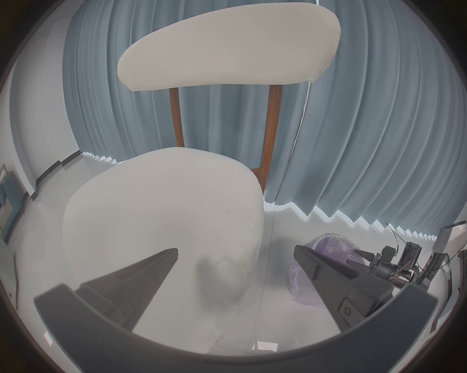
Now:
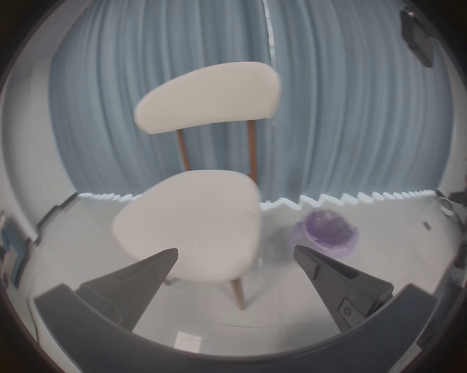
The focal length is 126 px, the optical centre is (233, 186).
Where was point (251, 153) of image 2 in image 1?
[267, 139]
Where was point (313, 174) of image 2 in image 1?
[334, 184]
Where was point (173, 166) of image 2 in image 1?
[170, 139]
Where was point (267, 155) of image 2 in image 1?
[287, 147]
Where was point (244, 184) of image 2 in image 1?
[244, 187]
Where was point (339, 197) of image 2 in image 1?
[354, 219]
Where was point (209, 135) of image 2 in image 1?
[217, 106]
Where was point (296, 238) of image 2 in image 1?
[297, 267]
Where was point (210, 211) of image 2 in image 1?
[164, 232]
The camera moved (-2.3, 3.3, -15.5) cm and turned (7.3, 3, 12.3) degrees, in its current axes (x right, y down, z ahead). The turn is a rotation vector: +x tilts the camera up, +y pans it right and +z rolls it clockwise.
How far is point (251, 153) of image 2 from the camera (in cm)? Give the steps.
In image 1: (267, 139)
Lens distortion: small
With the camera's turn undone = (267, 139) rotated by (-7.3, -3, -12.3) degrees = (250, 152)
Shift in x = 250 - 251 = -1 px, too small to triangulate
Depth by eye ≈ 46.7 cm
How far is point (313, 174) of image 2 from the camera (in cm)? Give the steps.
In image 1: (334, 184)
Lens distortion: too large to triangulate
Depth by eye ≈ 79.9 cm
